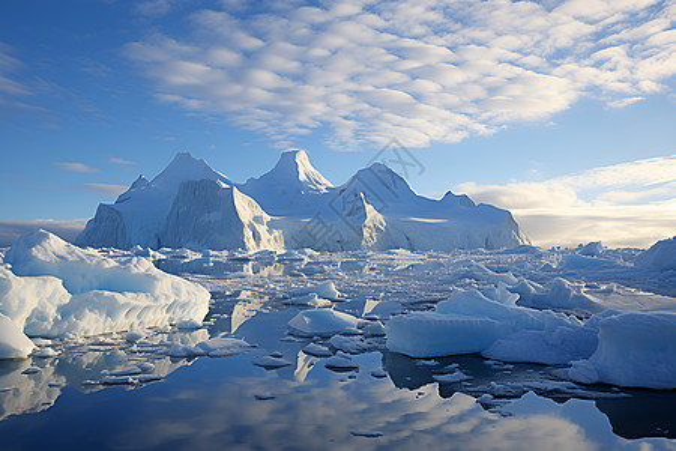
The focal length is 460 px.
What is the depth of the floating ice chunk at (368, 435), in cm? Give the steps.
Edges: (350, 434), (383, 434)
Real size: about 24.4 cm
Apparent size = 383 - 350 = 33 px
Depth = focal length * real size / apparent size = 460 * 24.4 / 33 = 340.1 cm
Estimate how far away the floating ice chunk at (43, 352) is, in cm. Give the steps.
Edges: (33, 353), (59, 353)
Real size: about 31.6 cm
Apparent size = 59 - 33 = 26 px
Depth = focal length * real size / apparent size = 460 * 31.6 / 26 = 559.1 cm
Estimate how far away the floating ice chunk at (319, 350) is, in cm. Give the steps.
Edges: (303, 347), (333, 354)
Real size: about 39.0 cm
Apparent size = sqrt((333 - 303)^2 + (354 - 347)^2) = 31 px
Depth = focal length * real size / apparent size = 460 * 39.0 / 31 = 578.7 cm
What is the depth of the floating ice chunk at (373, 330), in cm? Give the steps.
Edges: (362, 329), (384, 328)
Real size: about 34.8 cm
Apparent size = sqrt((384 - 362)^2 + (329 - 328)^2) = 22 px
Depth = focal length * real size / apparent size = 460 * 34.8 / 22 = 727.6 cm
